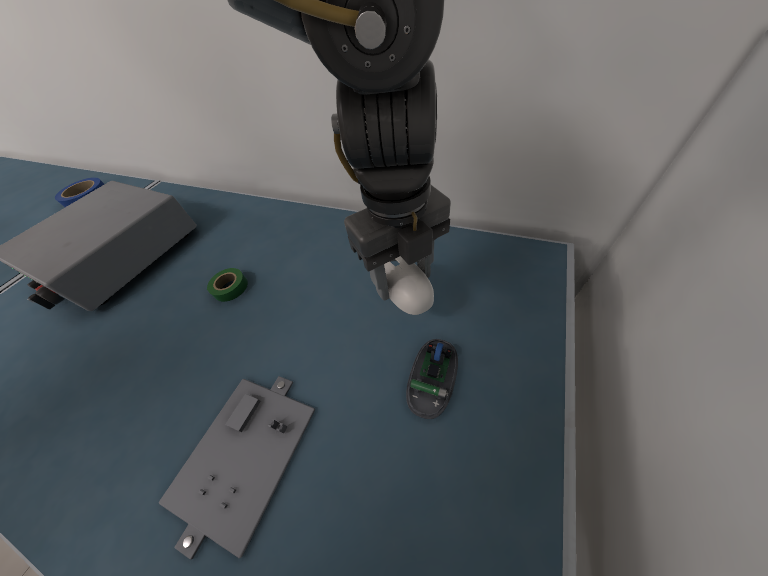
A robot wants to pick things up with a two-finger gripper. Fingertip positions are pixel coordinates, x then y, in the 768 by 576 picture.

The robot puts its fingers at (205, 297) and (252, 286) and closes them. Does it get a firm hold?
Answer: Yes

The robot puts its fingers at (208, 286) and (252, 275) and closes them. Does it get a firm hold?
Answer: Yes

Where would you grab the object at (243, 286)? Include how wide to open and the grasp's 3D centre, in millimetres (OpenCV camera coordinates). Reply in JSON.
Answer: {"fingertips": [[208, 301], [249, 273]], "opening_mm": 82, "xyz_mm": [-278, -2, 505]}

